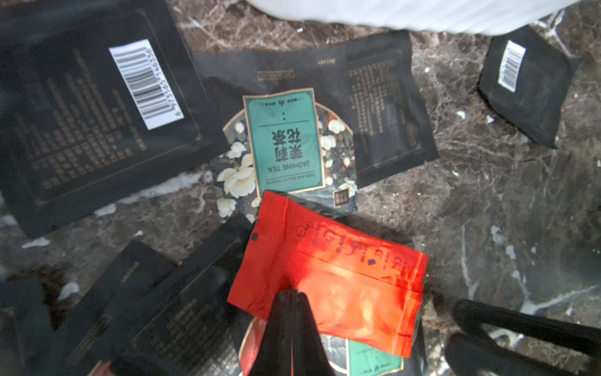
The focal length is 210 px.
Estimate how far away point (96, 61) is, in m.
0.089
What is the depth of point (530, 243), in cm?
17.3
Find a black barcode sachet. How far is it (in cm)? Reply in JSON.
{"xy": [134, 56], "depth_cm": 9.4}
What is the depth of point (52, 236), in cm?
8.9
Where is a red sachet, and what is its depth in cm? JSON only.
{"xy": [357, 274], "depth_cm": 10.6}
